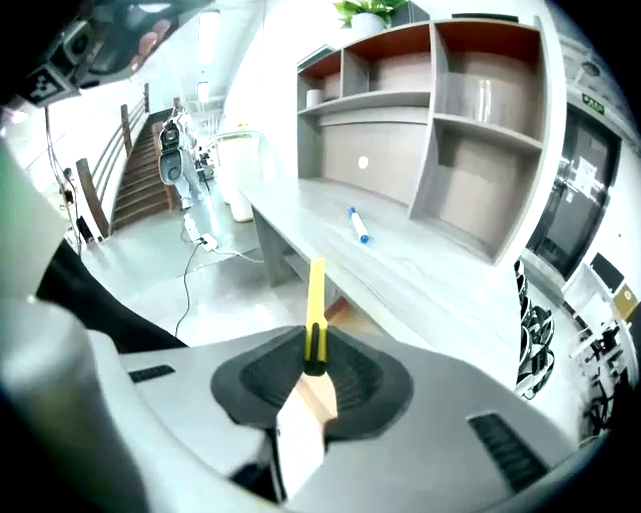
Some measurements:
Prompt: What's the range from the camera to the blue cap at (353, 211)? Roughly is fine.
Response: 0.35 m

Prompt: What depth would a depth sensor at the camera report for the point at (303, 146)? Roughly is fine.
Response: 0.67 m

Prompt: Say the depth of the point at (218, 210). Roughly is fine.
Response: 1.58 m

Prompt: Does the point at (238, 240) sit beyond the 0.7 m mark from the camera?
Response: Yes

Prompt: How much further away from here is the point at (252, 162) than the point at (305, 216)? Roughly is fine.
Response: 0.75 m

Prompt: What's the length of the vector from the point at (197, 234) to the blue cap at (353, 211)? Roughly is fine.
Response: 1.22 m

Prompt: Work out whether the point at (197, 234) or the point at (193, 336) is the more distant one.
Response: The point at (197, 234)

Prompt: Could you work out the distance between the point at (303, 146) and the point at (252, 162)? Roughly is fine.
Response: 0.68 m

